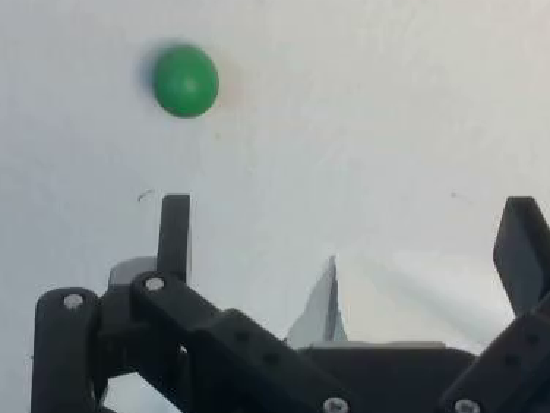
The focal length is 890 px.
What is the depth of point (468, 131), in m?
0.607
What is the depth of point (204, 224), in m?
0.672
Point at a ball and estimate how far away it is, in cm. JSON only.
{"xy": [187, 81], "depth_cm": 53.7}
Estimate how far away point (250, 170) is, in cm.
63.4
